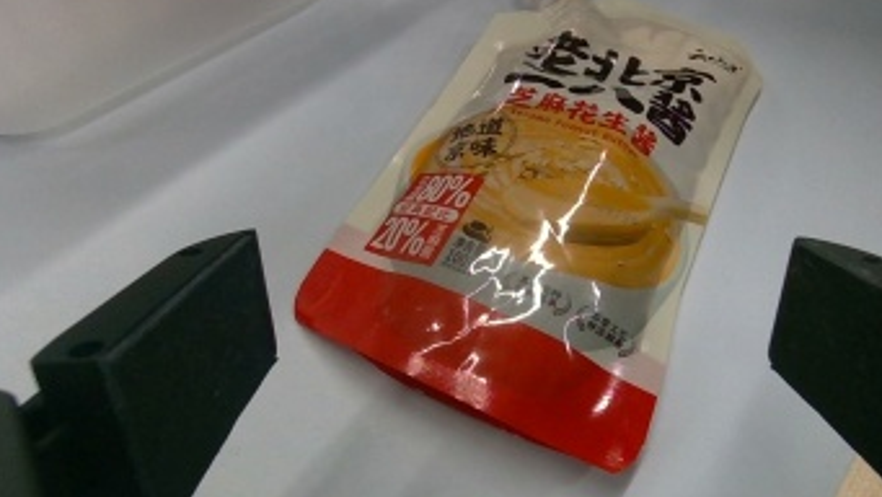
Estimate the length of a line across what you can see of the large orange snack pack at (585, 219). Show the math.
Real size ≈ 9.0 cm
Edges: (407, 141), (689, 266)
Apparent size = √((689 − 407)² + (266 − 141)²) = 308 px
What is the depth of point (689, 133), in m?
0.165
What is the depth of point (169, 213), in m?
0.161
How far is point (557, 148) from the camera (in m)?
0.153
